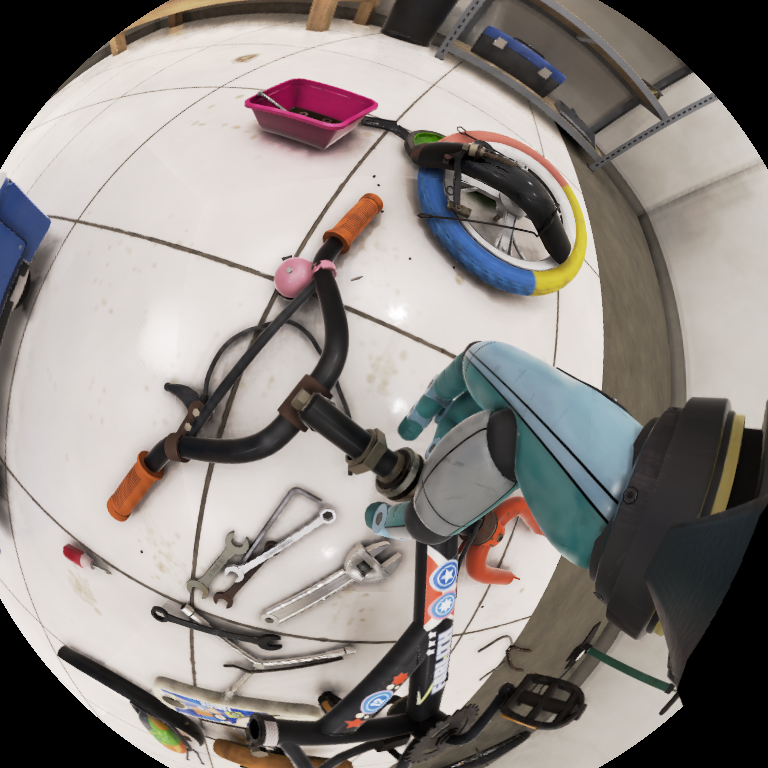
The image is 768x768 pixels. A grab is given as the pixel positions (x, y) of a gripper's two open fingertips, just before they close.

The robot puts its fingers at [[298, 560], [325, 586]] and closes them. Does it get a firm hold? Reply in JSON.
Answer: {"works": false, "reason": "finger_hits_object"}

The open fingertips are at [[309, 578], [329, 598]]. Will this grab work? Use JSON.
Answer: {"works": true}

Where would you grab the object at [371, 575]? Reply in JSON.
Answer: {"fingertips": [[312, 574], [333, 599]]}

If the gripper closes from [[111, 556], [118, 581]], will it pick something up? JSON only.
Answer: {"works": false, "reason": "off_balance"}

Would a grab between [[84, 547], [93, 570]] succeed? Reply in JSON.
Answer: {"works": true}

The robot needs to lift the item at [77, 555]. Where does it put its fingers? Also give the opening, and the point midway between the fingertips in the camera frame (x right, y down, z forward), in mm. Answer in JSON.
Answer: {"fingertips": [[78, 536], [89, 573]], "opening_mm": 58, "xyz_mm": [-385, 220, 121]}

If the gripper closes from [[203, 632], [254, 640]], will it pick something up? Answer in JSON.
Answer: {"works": false, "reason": "finger_hits_object"}

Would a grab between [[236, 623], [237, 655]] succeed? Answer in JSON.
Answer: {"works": true}

